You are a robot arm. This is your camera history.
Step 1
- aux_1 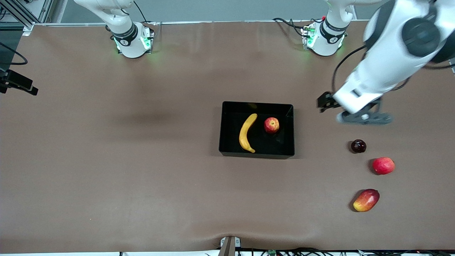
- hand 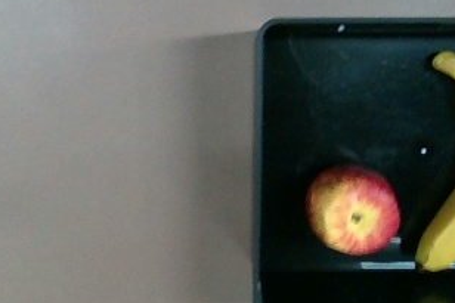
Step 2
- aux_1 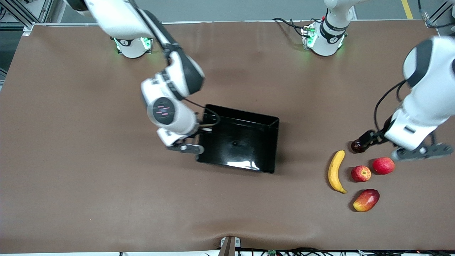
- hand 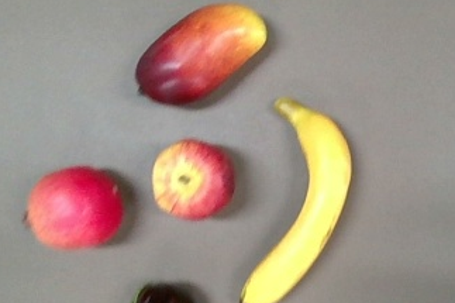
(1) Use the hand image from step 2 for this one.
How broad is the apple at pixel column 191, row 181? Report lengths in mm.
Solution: roughly 66 millimetres
